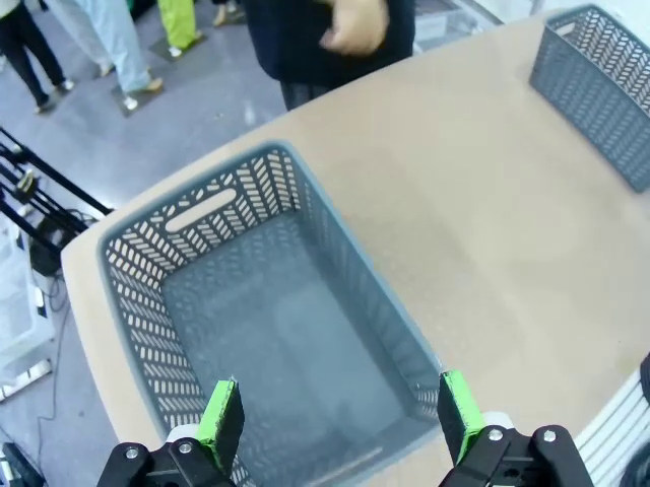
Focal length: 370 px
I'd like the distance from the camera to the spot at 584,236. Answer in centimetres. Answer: 40.4 cm.
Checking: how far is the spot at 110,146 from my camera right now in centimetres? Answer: 168.6 cm.
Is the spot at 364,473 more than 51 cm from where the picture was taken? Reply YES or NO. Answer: NO.
